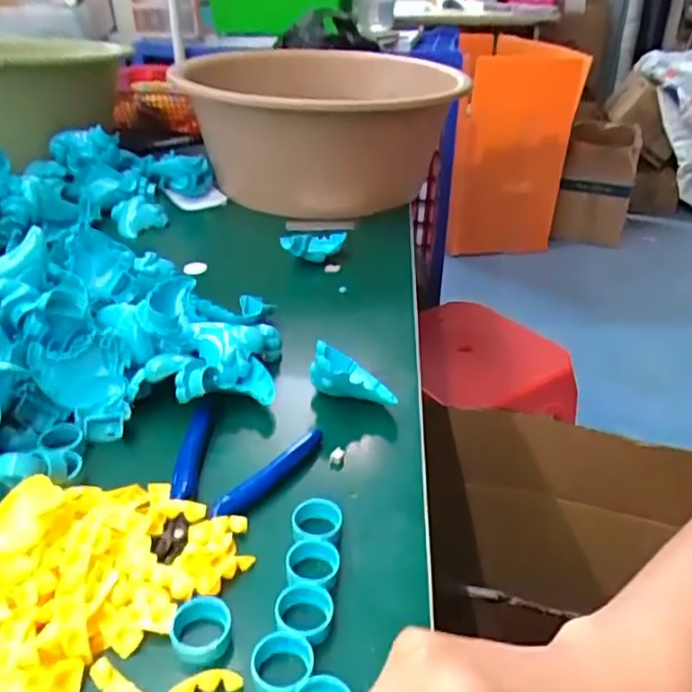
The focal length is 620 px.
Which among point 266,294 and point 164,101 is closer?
point 266,294

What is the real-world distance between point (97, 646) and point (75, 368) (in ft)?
0.597

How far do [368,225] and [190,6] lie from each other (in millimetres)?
721

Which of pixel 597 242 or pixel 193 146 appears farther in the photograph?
pixel 597 242

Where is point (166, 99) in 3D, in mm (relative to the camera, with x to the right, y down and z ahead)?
(-261, -359, 906)

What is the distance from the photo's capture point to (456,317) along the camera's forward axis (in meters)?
1.011

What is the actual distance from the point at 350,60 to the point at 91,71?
0.364 m

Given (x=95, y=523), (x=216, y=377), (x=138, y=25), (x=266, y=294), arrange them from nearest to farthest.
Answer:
(x=95, y=523) → (x=216, y=377) → (x=266, y=294) → (x=138, y=25)

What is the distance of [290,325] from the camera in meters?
0.620

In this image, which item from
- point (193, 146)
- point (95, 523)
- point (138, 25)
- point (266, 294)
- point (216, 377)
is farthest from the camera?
point (138, 25)

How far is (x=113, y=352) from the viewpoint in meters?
0.395

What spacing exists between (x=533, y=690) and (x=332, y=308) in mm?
450

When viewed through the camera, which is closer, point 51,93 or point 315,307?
point 315,307

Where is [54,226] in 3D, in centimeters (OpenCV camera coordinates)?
(-29.4, -12.1, 62.7)

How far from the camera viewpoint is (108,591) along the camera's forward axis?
0.276m

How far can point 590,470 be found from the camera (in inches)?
28.31

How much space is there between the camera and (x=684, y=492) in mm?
706

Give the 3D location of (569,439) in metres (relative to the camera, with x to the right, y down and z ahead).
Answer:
(0.258, 0.107, 0.719)

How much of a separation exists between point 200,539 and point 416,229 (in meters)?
1.404

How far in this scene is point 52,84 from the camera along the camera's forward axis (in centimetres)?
71.3

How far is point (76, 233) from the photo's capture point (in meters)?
0.456

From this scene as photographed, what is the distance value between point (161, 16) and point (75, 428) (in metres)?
0.967

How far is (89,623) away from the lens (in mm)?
266
